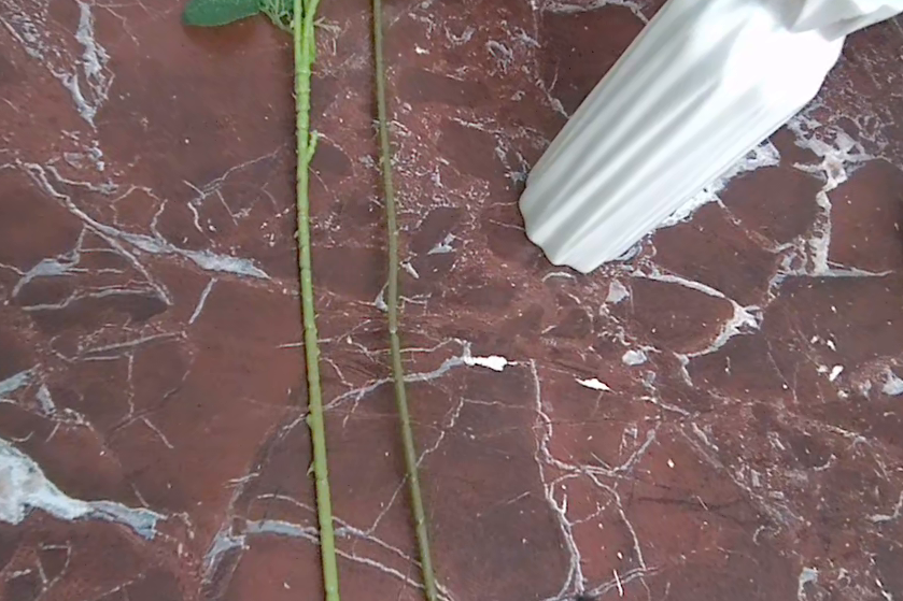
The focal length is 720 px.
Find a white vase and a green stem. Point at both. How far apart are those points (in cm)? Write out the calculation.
White vase: pixel (733, 54), depth ≈ 23.9 cm
Green stem: pixel (410, 453), depth ≈ 30.5 cm
Offset across the image ≈ 17.7 cm
Depth offset = 30.5 − 23.9 = 6.6 cm
Distance = √(offset across the image² + depth offset²) = √(17.7² + 6.6²) = 18.9 cm
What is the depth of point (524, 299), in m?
0.355
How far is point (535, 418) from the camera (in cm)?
33.0
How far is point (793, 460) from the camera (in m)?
0.353
